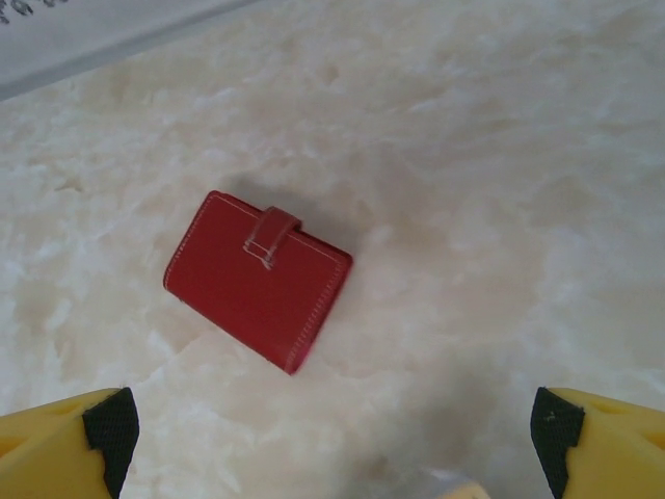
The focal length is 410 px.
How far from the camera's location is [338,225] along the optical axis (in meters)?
0.26

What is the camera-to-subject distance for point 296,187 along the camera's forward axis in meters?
0.28

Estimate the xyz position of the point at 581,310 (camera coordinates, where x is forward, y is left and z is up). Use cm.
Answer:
(21.4, -13.1, -3.0)

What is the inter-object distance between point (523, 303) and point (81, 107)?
0.38 metres

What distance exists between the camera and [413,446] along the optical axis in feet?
0.71

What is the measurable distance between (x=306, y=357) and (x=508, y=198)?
151mm

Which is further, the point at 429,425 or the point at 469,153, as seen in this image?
the point at 469,153

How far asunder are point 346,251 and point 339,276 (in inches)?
1.15

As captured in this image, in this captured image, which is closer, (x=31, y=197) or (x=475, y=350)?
(x=475, y=350)

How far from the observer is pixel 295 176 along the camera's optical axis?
0.914ft

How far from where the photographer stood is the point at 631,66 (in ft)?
0.80

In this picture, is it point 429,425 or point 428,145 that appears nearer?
point 429,425

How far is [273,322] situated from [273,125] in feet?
0.48

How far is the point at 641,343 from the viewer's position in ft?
0.67

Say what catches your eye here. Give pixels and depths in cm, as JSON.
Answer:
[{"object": "card holder", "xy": [257, 279], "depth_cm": 24.0}]

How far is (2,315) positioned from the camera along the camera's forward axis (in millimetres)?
308

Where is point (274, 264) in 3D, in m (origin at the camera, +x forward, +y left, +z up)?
(0.238, 0.034, -0.006)

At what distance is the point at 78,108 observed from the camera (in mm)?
351
